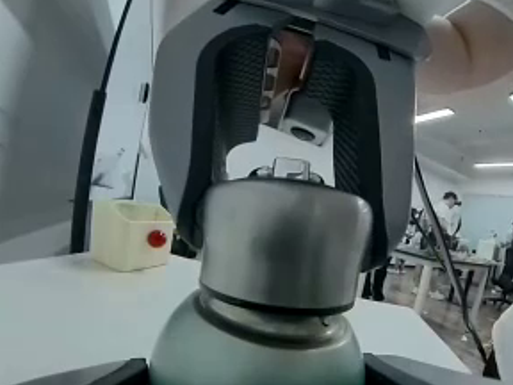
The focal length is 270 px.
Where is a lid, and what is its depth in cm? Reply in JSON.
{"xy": [284, 243], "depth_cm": 7.4}
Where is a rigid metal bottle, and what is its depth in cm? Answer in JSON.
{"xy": [257, 376], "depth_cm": 7.1}
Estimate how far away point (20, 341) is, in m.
0.17
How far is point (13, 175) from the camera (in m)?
0.76
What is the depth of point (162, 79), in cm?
9.5
